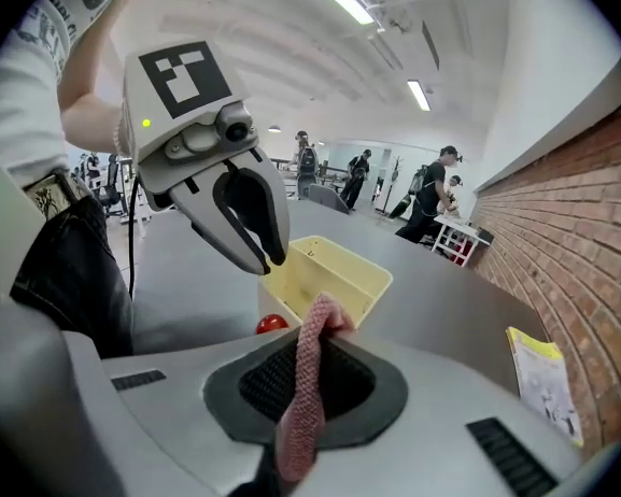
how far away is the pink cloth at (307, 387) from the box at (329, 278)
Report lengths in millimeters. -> 107 mm
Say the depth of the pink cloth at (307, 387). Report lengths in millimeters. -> 74 mm
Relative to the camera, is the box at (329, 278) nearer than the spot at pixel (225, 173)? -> no
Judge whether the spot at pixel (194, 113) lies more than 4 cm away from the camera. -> yes
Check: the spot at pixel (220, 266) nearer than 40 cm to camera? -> yes
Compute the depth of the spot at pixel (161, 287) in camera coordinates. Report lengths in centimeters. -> 21.4 cm
